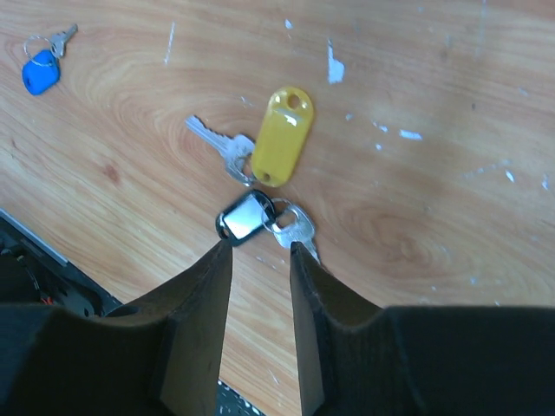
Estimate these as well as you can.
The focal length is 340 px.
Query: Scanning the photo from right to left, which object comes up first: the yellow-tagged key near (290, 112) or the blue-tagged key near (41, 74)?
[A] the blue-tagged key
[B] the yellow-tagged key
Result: [B]
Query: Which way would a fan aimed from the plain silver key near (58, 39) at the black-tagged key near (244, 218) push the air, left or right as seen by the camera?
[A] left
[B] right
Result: [B]
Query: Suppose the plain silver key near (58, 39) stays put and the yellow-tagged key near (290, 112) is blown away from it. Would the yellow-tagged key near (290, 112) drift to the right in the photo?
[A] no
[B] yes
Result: [B]
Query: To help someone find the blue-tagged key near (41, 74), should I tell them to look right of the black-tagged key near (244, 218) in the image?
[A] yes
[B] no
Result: [B]
